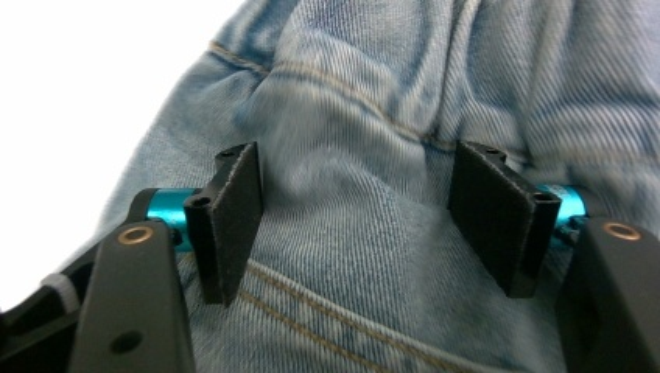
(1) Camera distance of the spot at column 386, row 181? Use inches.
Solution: 4.7 in
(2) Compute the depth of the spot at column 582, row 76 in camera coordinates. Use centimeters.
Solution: 9.6 cm
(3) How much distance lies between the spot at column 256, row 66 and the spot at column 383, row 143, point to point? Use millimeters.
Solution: 71 mm
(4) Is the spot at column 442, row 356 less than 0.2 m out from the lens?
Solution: yes
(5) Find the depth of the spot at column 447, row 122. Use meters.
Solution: 0.118 m
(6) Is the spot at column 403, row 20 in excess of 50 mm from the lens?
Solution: yes
